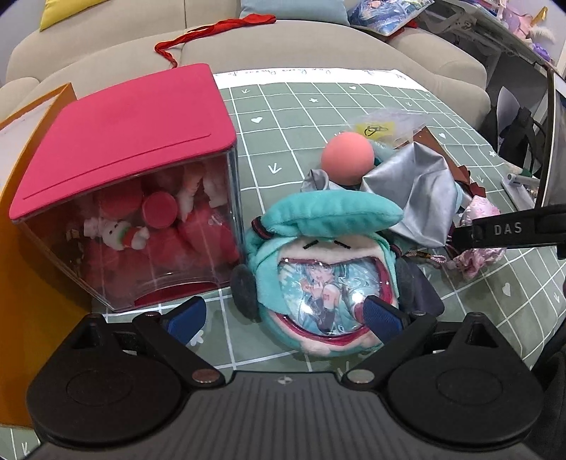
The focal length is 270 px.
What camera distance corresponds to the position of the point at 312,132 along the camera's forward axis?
298 millimetres

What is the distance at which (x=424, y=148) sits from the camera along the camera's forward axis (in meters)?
0.198

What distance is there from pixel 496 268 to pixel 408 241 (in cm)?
12.2

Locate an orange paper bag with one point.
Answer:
(41,318)

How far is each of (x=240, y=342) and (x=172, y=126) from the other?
0.436 ft

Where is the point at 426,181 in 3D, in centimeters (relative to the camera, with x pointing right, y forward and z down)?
(11.9, 19.6, -4.5)

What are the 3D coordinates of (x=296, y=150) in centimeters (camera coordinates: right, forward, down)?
(1.4, 27.6, -9.2)

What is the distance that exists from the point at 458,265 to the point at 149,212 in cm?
23.1

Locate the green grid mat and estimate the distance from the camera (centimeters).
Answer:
(310,116), 32.1 centimeters

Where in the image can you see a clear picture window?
[324,269]

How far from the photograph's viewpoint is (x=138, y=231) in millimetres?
119

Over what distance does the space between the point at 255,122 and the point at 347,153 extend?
143 mm

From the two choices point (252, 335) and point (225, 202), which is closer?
point (225, 202)

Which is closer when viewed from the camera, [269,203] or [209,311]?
[209,311]

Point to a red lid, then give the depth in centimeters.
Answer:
(131, 132), 9.8 centimeters

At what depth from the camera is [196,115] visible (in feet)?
0.348

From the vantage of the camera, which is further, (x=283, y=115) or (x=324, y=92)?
(x=324, y=92)

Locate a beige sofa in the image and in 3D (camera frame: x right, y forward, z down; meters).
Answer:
(283, 46), at (0.001, 0.516, -0.452)

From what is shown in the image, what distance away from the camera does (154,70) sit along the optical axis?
0.456 m

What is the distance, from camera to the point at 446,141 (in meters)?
0.327

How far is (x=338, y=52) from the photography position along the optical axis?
0.530 meters

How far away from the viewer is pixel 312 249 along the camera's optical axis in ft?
0.541
